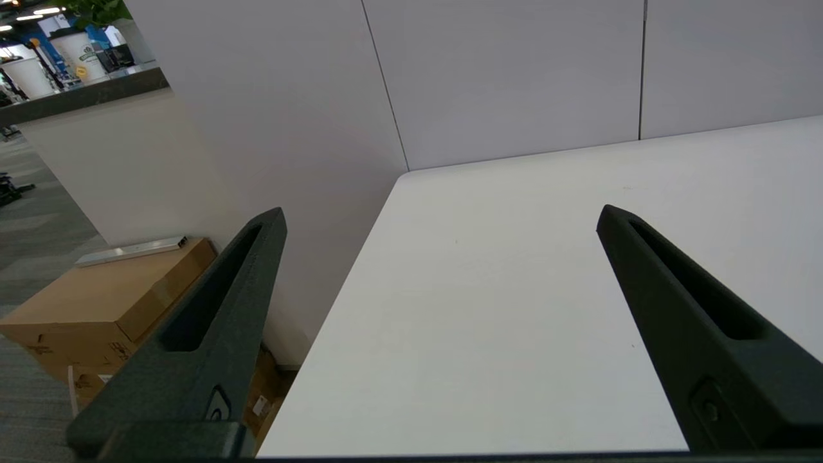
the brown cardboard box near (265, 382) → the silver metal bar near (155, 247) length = 22 inches.
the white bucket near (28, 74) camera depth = 41 inches.
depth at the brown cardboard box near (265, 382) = 54 inches.
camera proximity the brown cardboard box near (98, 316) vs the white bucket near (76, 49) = The brown cardboard box.
